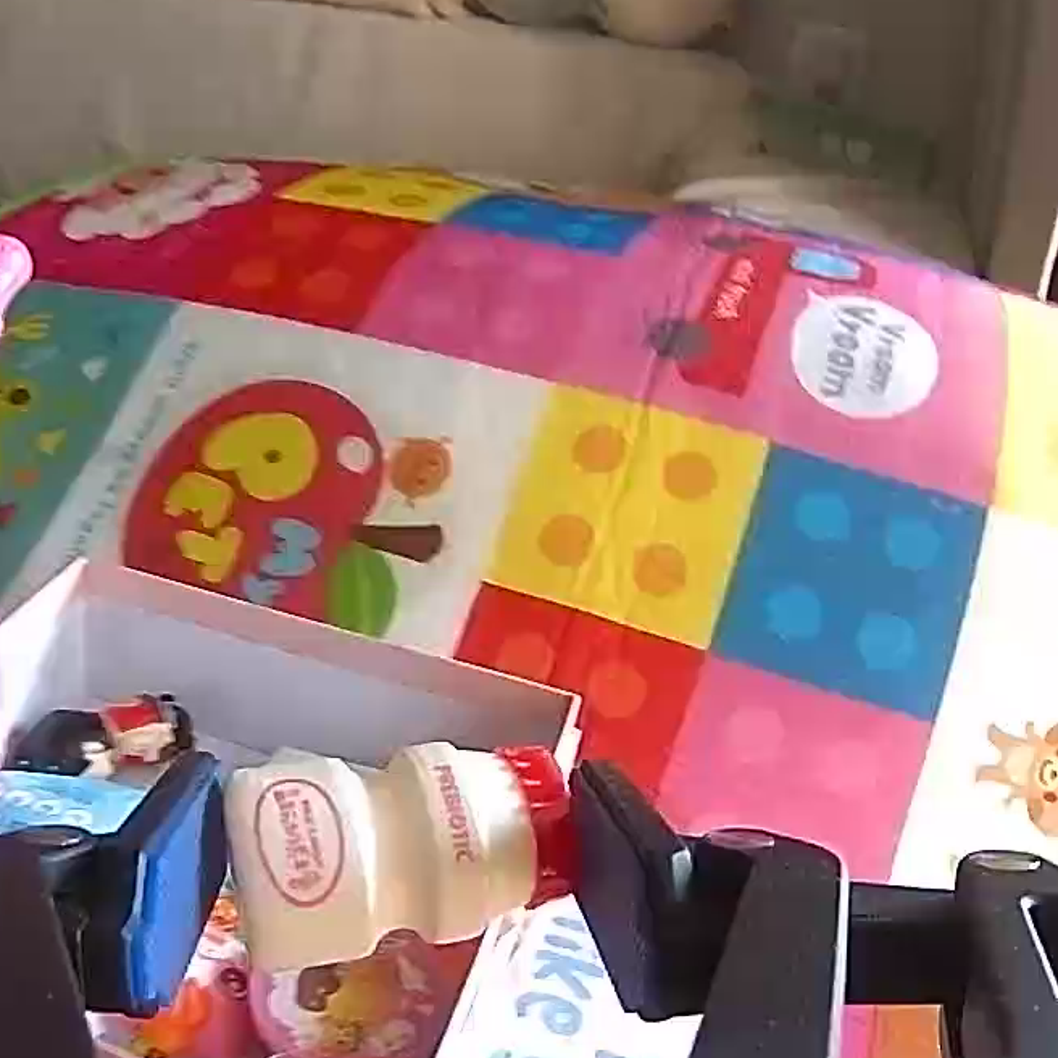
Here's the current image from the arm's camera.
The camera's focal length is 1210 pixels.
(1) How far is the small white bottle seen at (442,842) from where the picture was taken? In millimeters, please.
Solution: 120 mm.
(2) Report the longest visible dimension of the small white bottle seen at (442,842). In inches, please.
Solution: 1.4 in.
